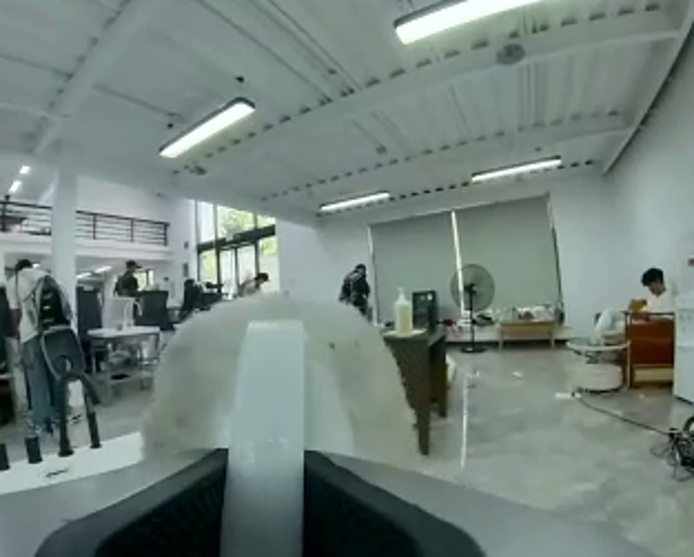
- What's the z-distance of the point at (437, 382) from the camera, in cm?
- Its depth is about 274.7 centimeters.
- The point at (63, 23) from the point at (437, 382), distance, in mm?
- Approximately 3838 millimeters.
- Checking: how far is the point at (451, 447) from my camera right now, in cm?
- That's 212.9 centimeters.
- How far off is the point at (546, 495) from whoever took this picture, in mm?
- It's roughly 1444 millimeters from the lens.
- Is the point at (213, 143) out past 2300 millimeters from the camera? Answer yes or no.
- Yes
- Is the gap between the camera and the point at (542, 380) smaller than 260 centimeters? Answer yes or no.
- No
